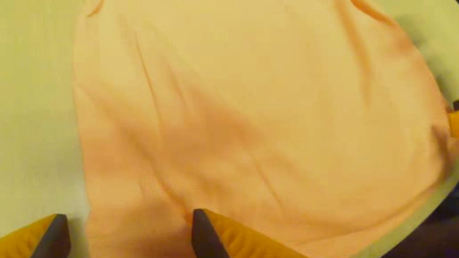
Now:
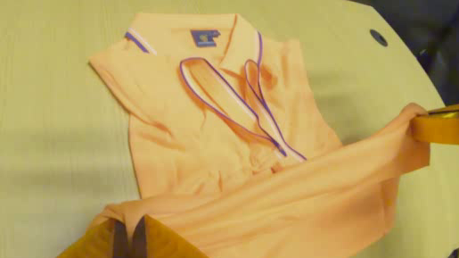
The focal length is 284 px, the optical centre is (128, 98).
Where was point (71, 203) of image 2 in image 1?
out of view
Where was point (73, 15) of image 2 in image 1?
out of view
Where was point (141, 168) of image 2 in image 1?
out of view
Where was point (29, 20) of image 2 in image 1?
out of view
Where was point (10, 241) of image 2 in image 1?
out of view
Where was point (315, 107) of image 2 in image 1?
out of view
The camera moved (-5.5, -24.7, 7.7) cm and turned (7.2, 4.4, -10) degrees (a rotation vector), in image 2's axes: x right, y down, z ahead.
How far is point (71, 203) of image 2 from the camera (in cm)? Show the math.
Same point in image 1: out of view, so can't triangulate
Depth by eye: about 23.1 cm
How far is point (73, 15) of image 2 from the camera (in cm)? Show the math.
Same point in image 1: out of view, so can't triangulate
Depth by eye: about 39.7 cm
